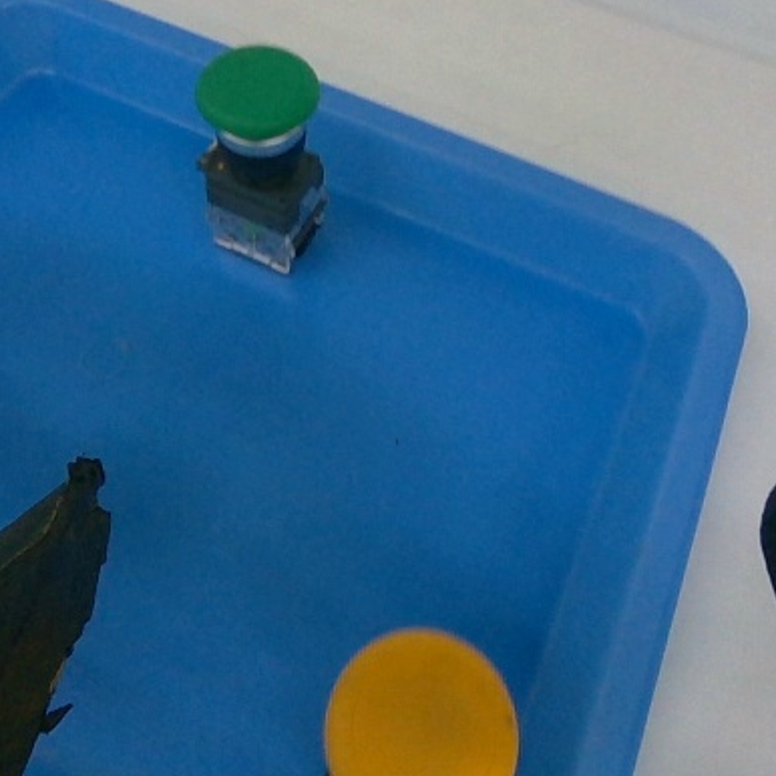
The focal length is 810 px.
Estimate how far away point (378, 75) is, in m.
0.368
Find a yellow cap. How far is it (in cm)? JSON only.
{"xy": [423, 716], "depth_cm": 15.9}
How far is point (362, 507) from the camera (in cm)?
25.7
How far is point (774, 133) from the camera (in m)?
0.368
